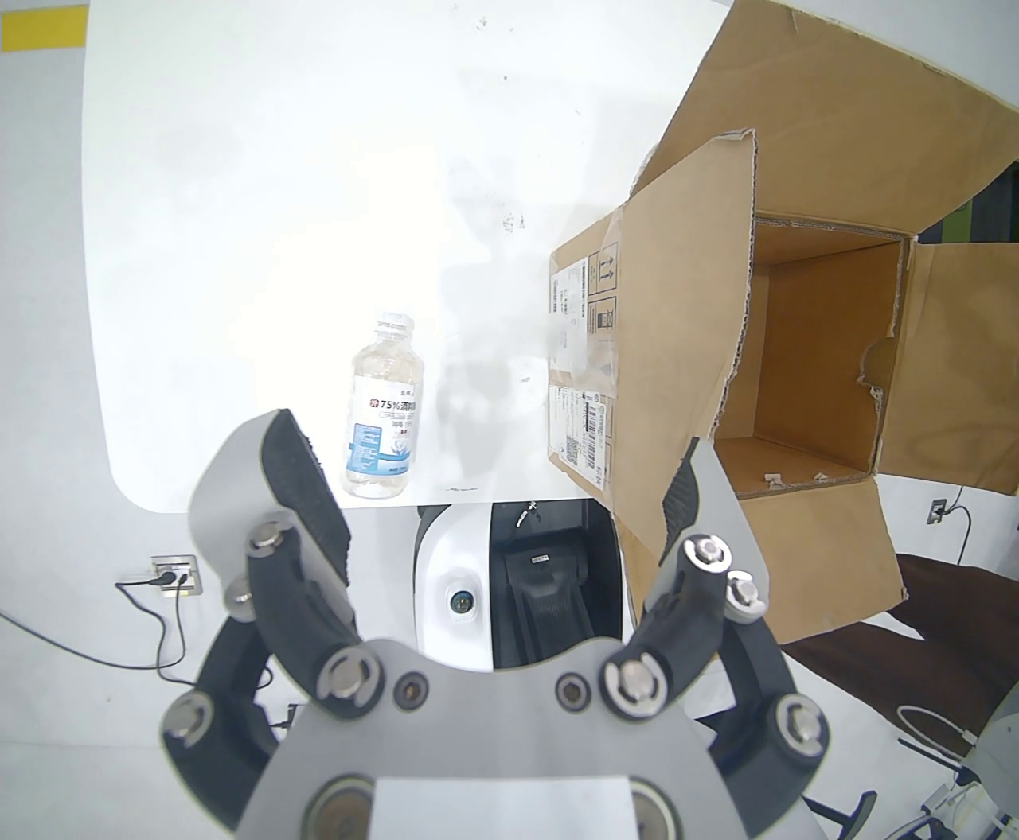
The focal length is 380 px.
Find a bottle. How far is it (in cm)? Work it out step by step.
Location: (385, 405)
Edge pixels: (375, 499), (394, 313)
Apparent size = sqrt((394 - 375)**2 + (499 - 313)**2) = 187 px
Physical size ~ 18.0 cm
Distance = focal length * physical size / apparent size = 380 * 18.0 / 187 = 36.6 cm
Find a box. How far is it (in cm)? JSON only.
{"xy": [795, 359], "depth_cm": 44.3}
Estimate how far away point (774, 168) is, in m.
0.249
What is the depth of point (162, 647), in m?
0.978
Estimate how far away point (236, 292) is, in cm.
35.9
